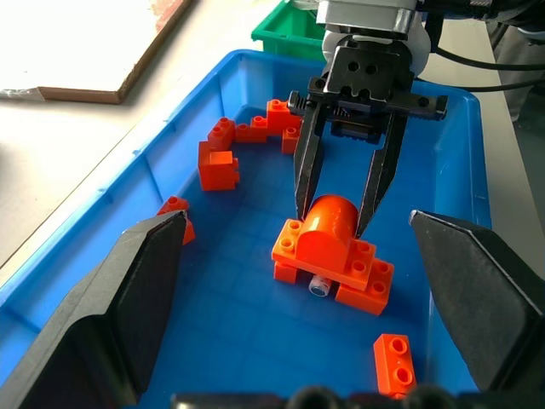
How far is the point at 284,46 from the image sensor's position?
321mm

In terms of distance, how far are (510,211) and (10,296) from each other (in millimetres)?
342

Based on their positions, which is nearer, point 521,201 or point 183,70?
point 521,201

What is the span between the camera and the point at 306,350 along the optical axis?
7.83 inches

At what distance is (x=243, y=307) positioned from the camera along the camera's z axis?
0.216m

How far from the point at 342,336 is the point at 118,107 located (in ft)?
1.051

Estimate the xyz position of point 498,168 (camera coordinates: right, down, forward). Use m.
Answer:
(0.206, -0.035, 0.303)

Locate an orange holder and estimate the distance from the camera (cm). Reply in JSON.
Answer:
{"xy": [331, 224], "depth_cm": 18.2}

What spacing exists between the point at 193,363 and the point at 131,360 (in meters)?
0.145

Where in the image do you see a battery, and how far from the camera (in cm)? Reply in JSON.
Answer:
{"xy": [320, 286], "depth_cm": 21.3}

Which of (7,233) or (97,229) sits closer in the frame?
(97,229)

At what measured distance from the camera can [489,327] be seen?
66 mm

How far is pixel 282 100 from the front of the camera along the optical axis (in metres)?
0.344

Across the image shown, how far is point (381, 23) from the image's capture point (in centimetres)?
15.2

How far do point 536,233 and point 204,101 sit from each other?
0.287m

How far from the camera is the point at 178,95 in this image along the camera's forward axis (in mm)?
373

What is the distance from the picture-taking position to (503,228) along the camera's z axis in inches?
10.24

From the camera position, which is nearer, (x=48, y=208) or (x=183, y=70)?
(x=48, y=208)

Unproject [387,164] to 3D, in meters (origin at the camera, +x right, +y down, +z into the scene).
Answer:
(0.063, -0.023, 0.185)
